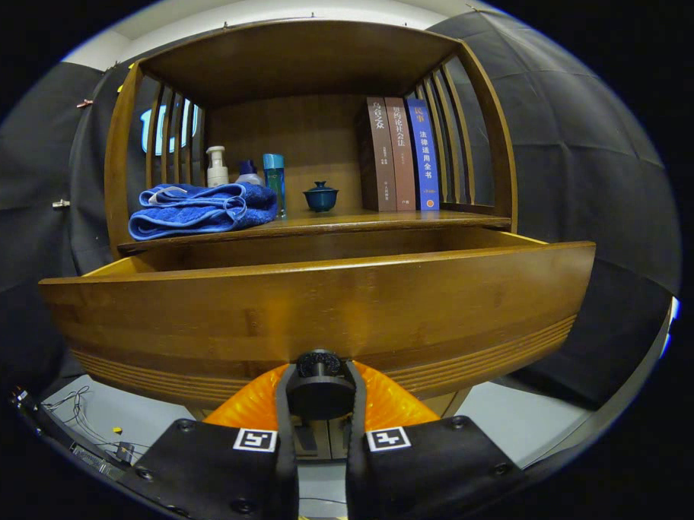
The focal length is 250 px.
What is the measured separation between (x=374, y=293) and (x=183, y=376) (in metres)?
0.137

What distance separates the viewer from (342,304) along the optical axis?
0.125 meters

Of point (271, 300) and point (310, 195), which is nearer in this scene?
point (271, 300)

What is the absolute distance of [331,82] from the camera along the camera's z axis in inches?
17.21

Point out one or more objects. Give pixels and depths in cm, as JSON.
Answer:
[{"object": "countertop", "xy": [363, 222], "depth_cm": 25.9}, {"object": "drawer knob", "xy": [319, 364], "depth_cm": 11.6}]

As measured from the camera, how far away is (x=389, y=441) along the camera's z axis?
0.058m

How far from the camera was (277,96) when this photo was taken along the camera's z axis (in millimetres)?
482

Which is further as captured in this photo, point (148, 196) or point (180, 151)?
point (180, 151)

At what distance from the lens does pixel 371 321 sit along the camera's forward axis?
0.129 meters

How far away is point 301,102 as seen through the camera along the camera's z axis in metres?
0.503

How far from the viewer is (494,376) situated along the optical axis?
5.99 inches

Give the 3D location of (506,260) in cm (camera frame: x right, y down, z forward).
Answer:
(10.2, 0.0, 13.5)

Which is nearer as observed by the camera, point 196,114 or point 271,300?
point 271,300

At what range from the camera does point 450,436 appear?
55 mm

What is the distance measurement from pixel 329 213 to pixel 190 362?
1.166 ft

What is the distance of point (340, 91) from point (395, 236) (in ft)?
1.565

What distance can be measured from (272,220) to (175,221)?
5.84 inches

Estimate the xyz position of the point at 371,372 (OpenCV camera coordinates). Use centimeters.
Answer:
(1.4, 6.8, 11.8)
